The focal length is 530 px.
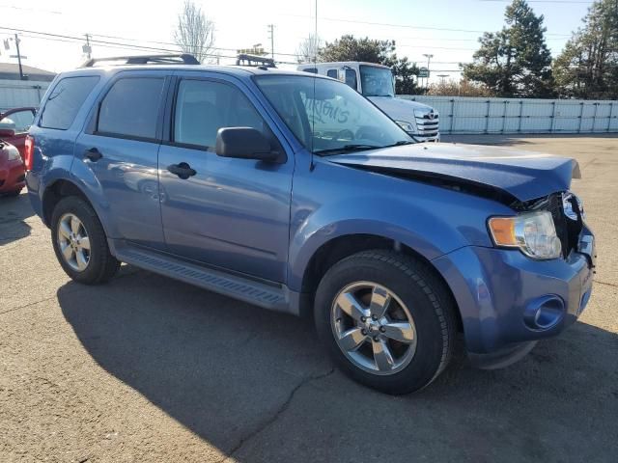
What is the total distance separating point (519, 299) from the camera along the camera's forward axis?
261 cm

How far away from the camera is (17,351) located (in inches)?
140

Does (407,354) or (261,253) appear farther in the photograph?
(261,253)

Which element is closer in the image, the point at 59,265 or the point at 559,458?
the point at 559,458

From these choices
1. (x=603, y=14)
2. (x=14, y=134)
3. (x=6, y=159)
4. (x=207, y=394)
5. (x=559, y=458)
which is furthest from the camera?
(x=603, y=14)

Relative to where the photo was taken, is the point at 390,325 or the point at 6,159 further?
the point at 6,159

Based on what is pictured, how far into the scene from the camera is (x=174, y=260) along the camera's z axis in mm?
4059

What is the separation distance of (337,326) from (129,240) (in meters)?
2.10

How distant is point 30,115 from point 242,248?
9.94m

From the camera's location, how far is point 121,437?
2.67 metres

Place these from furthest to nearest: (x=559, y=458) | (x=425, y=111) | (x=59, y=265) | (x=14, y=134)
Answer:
(x=425, y=111) > (x=14, y=134) > (x=59, y=265) > (x=559, y=458)

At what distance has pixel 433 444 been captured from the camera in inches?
103

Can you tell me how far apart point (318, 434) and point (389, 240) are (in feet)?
3.63

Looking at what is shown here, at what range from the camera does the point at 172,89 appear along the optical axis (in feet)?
13.0

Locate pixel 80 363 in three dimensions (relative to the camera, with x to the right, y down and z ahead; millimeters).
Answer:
(-1480, 854, 3410)

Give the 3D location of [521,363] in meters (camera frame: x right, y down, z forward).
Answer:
(1.38, 0.86, 3.42)

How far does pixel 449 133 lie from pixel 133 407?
28.7 meters

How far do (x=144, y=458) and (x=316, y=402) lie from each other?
0.95 m

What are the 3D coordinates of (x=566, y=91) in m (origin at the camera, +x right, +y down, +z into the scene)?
(25.20, -13.76, 51.53)

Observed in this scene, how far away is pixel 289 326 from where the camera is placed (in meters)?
3.98

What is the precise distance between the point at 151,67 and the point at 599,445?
396 centimetres

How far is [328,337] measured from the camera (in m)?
3.20

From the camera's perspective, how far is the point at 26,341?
3695 mm
